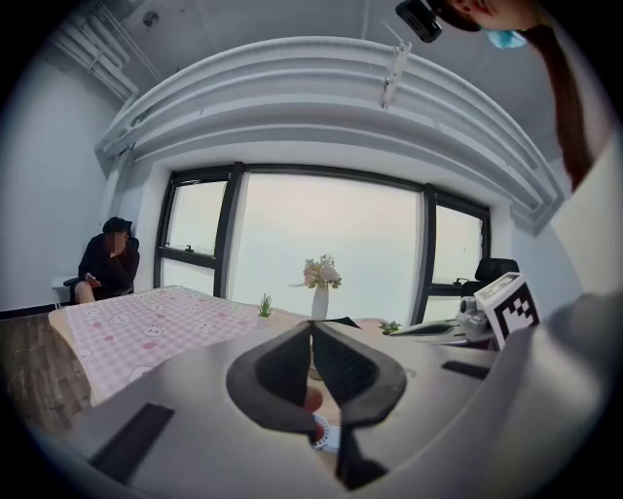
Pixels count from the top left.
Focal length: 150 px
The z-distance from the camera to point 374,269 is 110.8 cm.
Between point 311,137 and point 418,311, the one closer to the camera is point 311,137.
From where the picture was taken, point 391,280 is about 109.7 cm away.
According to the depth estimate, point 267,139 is 85.2 cm from the camera.
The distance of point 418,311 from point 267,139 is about 173.6 cm.
